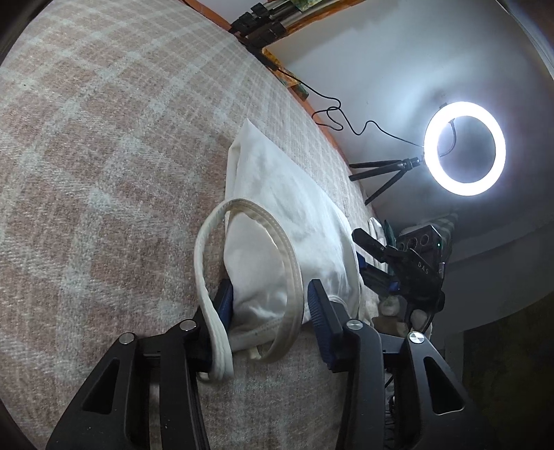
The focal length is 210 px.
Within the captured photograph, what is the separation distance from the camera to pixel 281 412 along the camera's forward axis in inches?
4.66

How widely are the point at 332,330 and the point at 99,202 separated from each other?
115mm

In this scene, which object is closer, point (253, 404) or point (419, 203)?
point (253, 404)

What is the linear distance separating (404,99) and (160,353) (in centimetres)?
60.1

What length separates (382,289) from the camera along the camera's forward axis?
287mm

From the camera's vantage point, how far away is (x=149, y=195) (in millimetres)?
98

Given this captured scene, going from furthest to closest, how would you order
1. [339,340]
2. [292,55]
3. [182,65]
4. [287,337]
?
[292,55] → [182,65] → [287,337] → [339,340]

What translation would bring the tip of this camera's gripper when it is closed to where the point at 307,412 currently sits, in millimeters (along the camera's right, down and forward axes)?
(32, 132, 10)

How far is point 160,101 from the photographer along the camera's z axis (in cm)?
11.3

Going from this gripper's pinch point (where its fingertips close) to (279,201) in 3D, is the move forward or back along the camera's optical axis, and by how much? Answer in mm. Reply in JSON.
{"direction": "forward", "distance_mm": 24}

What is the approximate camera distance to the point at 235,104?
18.4 cm

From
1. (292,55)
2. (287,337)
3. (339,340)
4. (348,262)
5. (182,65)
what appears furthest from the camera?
(292,55)

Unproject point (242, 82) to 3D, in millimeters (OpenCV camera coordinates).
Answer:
(-37, -176, 209)

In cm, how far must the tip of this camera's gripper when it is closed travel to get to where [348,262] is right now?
12.6

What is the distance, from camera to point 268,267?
0.385 ft

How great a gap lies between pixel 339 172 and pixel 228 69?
11.82 inches

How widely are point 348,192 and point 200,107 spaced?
0.355 m

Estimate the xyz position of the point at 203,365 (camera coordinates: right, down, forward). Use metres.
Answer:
(-0.026, 0.050, 0.064)

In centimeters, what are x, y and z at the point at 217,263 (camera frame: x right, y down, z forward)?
(-3.3, 2.0, 12.2)

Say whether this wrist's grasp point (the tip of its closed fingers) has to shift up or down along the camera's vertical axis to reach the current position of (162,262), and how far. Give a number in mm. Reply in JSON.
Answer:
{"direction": "up", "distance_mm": 19}

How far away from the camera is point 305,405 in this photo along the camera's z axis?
14.2 cm

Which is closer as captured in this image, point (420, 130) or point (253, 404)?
point (253, 404)

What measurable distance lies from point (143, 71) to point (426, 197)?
92.6cm

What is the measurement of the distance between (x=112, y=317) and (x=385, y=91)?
1.888ft

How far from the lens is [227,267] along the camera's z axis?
0.381 ft

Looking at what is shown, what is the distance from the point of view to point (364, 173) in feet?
1.603

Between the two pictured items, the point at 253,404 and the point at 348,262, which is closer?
the point at 253,404
